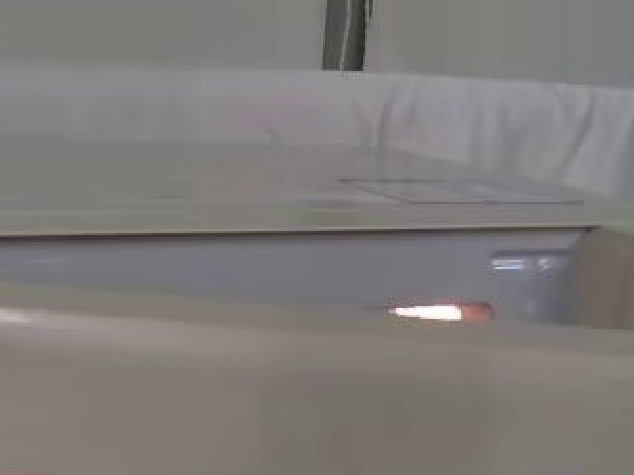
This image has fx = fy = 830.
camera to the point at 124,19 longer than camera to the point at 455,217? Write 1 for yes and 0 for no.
1

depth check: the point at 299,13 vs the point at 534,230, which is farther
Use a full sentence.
Comparing the point at 299,13 with the point at 534,230, the object at greater depth is the point at 299,13.

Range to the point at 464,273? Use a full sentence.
The distance between the lens and the point at 464,273 is 285 mm.

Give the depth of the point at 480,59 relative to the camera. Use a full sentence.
The point at 480,59 appears at a camera distance of 952 mm.

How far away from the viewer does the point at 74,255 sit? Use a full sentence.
Looking through the camera, the point at 74,255 is about 225 mm away.

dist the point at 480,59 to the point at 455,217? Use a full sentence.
The estimated distance from the point at 455,217 to the point at 480,59 is 687 mm.

